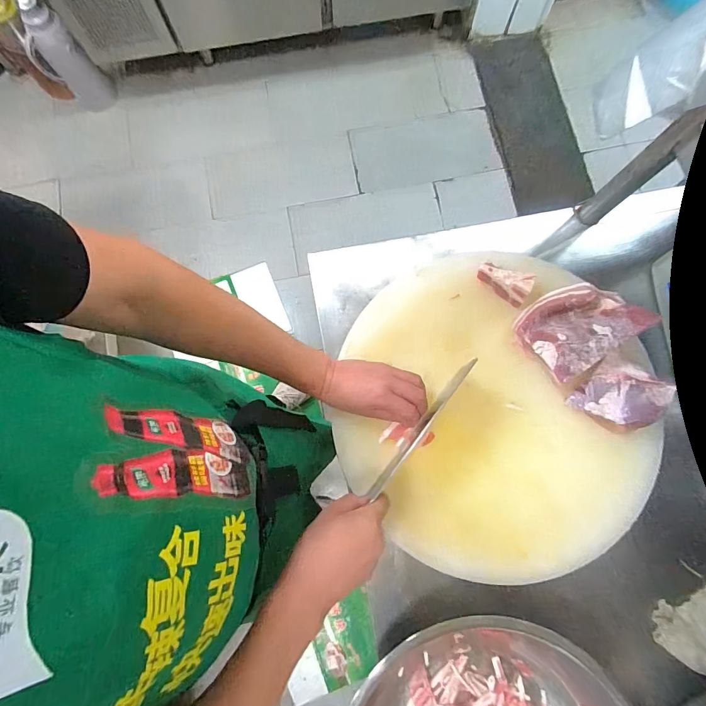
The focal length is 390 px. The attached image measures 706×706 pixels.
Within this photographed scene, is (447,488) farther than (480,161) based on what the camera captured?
No

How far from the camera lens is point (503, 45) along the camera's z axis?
166.4 cm

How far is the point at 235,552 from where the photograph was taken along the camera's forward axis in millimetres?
309

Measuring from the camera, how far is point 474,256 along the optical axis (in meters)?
0.581

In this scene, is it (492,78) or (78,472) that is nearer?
(78,472)

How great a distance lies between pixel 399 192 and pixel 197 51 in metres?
0.985

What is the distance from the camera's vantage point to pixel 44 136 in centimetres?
168.8

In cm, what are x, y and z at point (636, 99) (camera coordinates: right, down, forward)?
(31.9, -28.6, 43.7)

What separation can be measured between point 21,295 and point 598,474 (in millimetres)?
656

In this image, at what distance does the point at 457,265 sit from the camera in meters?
0.584

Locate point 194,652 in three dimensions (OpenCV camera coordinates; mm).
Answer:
(-119, 224, 290)

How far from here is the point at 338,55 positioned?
5.752 ft

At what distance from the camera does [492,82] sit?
1678mm

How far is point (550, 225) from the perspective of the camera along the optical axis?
2.212 feet

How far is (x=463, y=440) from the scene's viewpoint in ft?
1.767

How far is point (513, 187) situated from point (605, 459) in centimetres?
139.5

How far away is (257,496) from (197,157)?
1.729 meters

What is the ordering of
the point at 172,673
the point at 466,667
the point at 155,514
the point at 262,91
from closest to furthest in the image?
the point at 155,514, the point at 172,673, the point at 466,667, the point at 262,91

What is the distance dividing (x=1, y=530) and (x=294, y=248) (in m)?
1.522

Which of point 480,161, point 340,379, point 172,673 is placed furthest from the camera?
point 480,161

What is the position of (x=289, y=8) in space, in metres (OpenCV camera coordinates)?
(-0.242, -1.305, 1.470)

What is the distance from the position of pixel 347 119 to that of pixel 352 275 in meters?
1.389

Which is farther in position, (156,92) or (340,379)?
(156,92)
